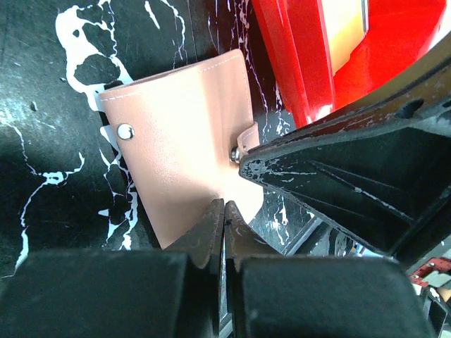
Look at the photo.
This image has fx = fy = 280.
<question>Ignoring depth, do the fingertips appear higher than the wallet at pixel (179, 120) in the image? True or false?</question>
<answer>false</answer>
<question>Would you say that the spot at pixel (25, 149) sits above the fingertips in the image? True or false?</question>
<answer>true</answer>
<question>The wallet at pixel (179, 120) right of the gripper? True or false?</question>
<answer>false</answer>
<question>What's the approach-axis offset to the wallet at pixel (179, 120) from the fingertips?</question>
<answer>0.5 inches</answer>
